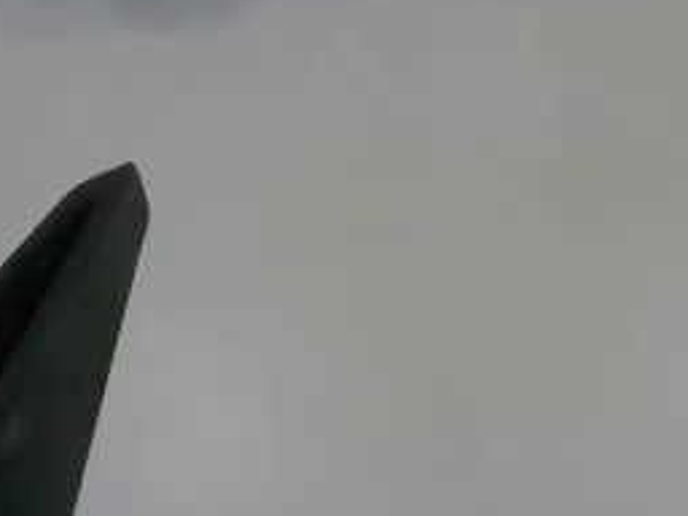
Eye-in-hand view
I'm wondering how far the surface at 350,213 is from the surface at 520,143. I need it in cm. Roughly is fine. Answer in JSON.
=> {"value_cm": 8}
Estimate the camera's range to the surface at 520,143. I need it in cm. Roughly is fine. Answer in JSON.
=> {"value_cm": 36}
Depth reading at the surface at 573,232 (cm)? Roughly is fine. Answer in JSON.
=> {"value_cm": 32}
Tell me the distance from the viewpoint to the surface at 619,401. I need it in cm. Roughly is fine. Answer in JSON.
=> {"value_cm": 27}
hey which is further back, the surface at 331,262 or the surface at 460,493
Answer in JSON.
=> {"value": "surface at 331,262"}
